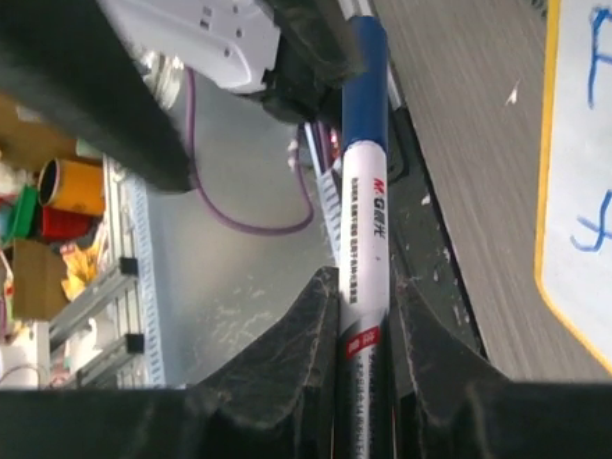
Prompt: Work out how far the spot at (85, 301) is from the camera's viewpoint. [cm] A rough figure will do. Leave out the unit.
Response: 98

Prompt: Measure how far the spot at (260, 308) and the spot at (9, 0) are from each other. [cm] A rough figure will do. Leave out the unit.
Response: 60

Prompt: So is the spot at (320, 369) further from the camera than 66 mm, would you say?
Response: yes

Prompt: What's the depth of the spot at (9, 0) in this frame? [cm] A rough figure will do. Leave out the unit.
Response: 11

